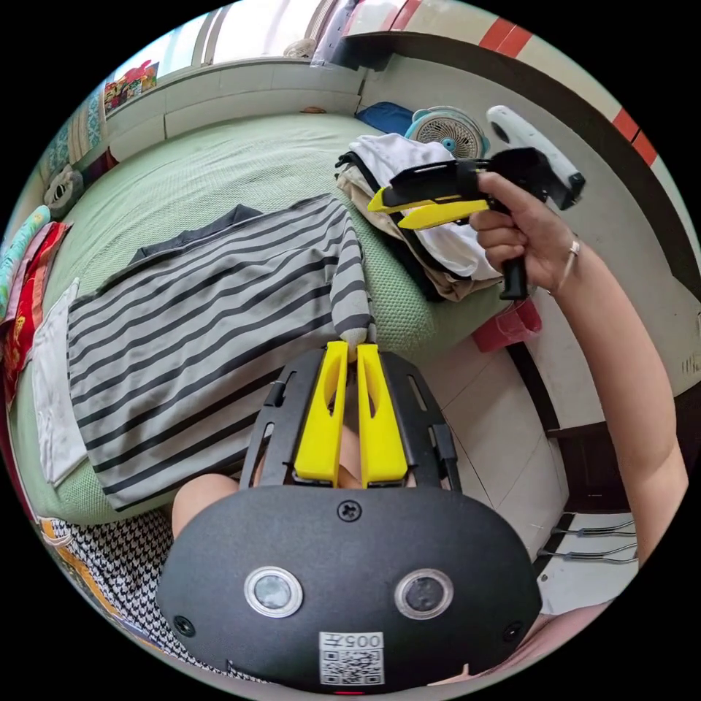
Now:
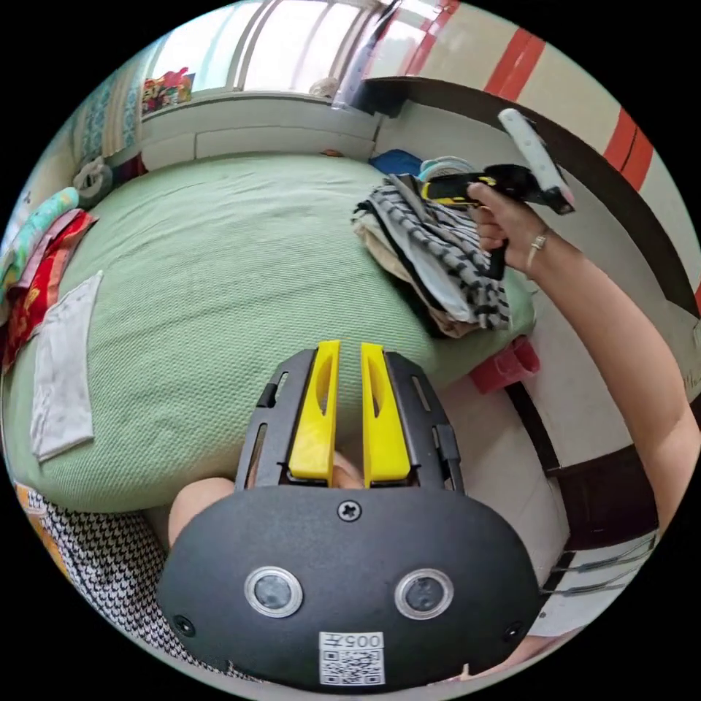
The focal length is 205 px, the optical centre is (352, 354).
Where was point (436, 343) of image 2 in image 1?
[433, 307]
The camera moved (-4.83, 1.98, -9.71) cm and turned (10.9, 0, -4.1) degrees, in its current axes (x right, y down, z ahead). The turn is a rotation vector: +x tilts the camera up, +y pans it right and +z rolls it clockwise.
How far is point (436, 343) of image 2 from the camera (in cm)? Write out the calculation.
Match in image 1: (433, 307)
Lens distortion: small
Without the rotation = (433, 307) rotated by (-10.9, 0, 4.1) degrees = (433, 352)
Parallax in y = 352 - 343 = 9 px, too small to triangulate
Depth ≈ 45.7 cm
